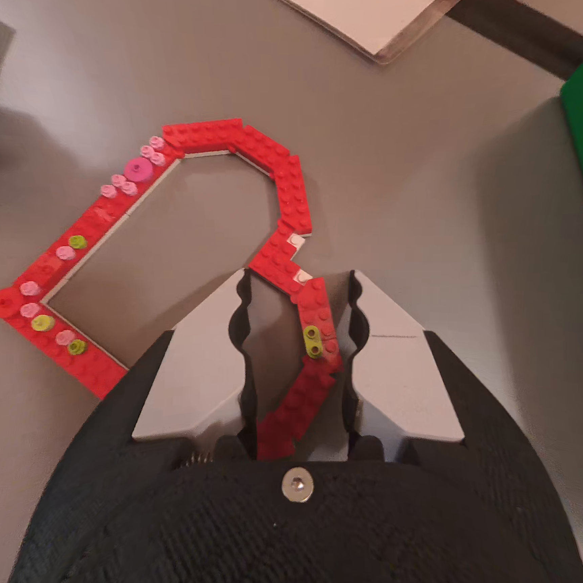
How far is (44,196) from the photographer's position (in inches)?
6.65

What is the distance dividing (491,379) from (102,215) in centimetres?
23.2

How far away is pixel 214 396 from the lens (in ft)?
0.232

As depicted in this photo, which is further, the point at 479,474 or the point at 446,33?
the point at 446,33

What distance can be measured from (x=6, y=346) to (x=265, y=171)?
0.170 metres

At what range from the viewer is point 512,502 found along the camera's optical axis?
0.160 ft

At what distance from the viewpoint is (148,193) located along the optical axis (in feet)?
0.554

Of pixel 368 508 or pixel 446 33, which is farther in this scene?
pixel 446 33

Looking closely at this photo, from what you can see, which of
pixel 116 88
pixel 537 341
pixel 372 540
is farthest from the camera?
pixel 116 88

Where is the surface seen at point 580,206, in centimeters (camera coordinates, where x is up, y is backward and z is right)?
(5.3, -16.4, 18.1)

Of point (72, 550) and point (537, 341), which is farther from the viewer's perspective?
point (537, 341)

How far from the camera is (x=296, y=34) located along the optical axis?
0.647 feet

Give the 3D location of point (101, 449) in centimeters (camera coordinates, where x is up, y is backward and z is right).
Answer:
(-3.5, -6.1, -4.1)

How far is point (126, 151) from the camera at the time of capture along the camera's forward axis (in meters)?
0.176

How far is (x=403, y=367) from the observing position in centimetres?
7.7

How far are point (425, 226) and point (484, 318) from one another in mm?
62

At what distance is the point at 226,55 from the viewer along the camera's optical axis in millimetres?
193

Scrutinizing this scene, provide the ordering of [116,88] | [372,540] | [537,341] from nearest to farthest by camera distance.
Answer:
[372,540] < [537,341] < [116,88]

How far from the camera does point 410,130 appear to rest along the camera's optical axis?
7.03 inches

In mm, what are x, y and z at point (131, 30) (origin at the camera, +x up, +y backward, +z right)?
(183, -198, -111)

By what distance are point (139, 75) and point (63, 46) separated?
0.191ft

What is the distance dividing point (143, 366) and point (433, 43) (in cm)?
27.3

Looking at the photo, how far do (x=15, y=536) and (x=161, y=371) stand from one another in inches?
5.37
